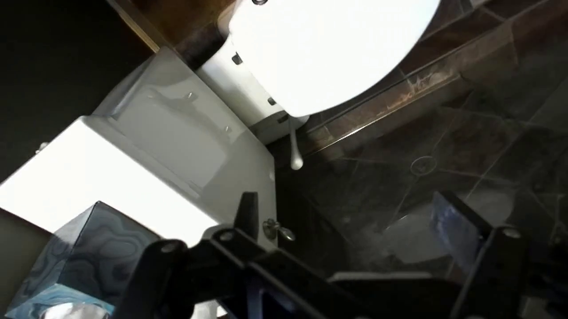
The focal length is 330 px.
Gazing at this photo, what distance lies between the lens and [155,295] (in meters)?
0.087

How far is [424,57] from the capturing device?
1.013 meters

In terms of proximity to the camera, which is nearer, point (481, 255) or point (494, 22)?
point (481, 255)

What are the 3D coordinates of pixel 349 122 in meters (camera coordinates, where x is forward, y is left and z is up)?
(1.145, -0.225, 0.137)

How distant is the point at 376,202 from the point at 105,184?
0.977 meters

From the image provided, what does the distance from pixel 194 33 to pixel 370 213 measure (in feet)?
2.908

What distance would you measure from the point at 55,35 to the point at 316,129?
30.74 inches

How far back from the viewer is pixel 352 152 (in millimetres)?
1226

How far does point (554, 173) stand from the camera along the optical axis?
3.246ft

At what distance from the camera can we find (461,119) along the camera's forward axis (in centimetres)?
110.3

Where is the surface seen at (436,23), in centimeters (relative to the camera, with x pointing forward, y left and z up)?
(105.2, -48.5, 44.7)

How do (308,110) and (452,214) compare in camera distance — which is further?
(308,110)

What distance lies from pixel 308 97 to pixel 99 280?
1.837 feet

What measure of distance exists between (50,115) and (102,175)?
284 millimetres

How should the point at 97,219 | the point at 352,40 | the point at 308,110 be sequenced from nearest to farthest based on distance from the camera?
1. the point at 97,219
2. the point at 352,40
3. the point at 308,110

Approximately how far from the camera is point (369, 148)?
120.6cm

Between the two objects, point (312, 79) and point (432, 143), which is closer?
point (312, 79)

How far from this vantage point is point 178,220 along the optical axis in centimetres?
49.3

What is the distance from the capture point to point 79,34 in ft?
2.591

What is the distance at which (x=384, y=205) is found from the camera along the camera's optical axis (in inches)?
46.85

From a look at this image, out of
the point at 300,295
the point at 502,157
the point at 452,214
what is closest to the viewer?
the point at 300,295

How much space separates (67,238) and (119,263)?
0.076m

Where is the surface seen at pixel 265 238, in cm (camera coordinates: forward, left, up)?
(64.8, 4.2, -15.4)
